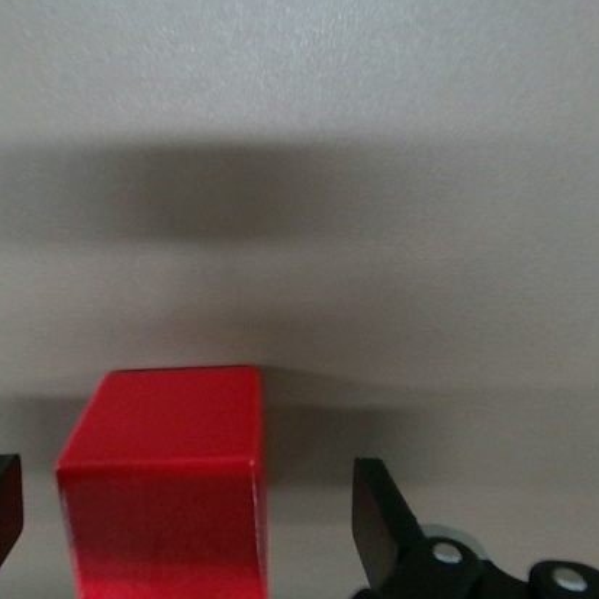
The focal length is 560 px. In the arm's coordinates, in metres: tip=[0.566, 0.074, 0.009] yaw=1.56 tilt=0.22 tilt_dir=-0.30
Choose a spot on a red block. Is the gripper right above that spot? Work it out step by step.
Red block: at (160, 467)
Going straight down, the gripper lands at: (189, 470)
Error right in the image ≈ -0.002 m
Error up in the image ≈ 0.022 m
Image right, in the arm's axes = (cos(yaw), sin(yaw)) = (cos(1.56), sin(1.56)) = (0.011, 1.000)
Image up, in the arm's axes = (-sin(yaw), cos(yaw)) = (-1.000, 0.011)
Move = error right * image right + error up * image up = -0.002 * (0.011, 1.000) + 0.022 * (-1.000, 0.011) = (-0.022, -0.002) m
Target = tip + move = (0.566, 0.074) + (-0.022, -0.002) = (0.544, 0.072) m
Distance to move = sqrt((-0.022)^2 + (-0.002)^2) = 0.022 m
Lined up (within 0.02 m)? 0.022 >= 0.02, so no
